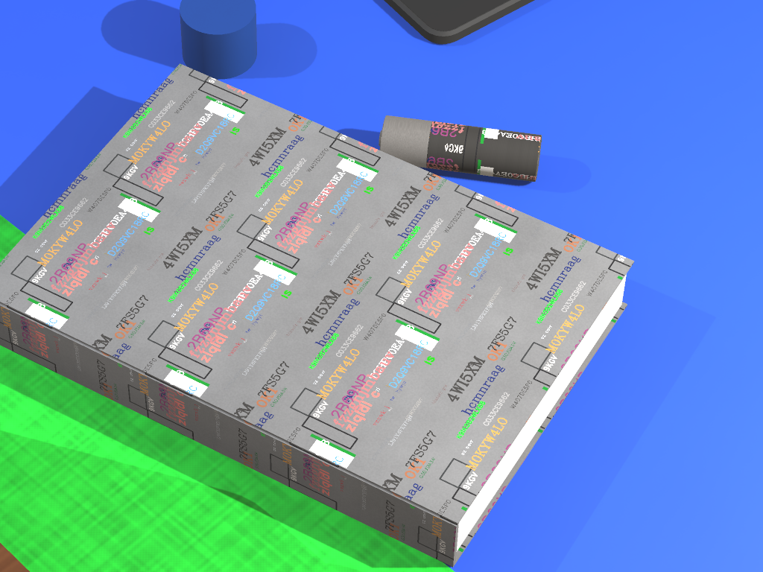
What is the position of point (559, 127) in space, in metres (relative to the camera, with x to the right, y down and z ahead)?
(0.081, -0.072, 1.086)

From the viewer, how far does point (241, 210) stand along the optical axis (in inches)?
39.69

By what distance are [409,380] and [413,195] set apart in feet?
0.33

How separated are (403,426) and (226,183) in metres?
0.15

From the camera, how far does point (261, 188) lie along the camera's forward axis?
1016 millimetres

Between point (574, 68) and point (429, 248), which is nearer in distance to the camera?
point (429, 248)

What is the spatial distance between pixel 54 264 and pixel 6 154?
0.328 feet

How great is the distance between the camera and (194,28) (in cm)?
108.1

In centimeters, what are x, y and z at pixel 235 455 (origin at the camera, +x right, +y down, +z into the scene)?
(-5.8, 6.8, 95.8)

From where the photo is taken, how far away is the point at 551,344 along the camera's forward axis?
965mm

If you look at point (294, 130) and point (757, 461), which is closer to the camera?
point (757, 461)

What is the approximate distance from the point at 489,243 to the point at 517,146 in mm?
68

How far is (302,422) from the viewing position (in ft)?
3.08

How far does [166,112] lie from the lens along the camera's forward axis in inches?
41.10

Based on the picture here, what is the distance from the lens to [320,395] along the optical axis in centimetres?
94.6

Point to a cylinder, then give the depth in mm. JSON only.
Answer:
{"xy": [219, 36], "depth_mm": 1080}

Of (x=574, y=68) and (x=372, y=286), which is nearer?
(x=372, y=286)

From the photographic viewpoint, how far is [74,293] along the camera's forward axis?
97.7cm
